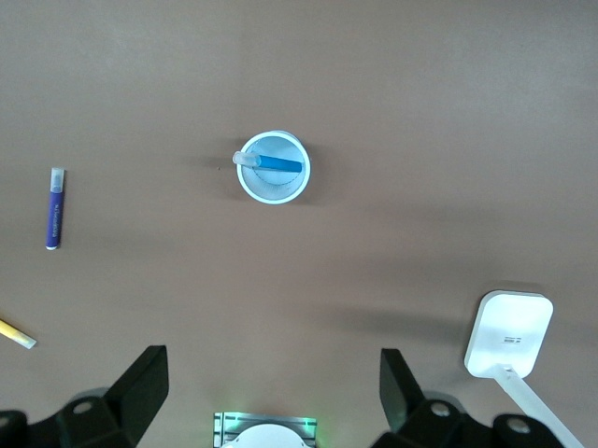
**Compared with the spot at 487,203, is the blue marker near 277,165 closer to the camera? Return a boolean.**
True

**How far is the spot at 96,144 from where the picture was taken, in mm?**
~529 mm.

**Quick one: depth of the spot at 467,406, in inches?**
~27 in.

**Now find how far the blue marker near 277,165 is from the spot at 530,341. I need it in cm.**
~53 cm.

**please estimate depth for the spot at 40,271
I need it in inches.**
~23 in.

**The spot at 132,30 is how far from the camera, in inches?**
~19 in.

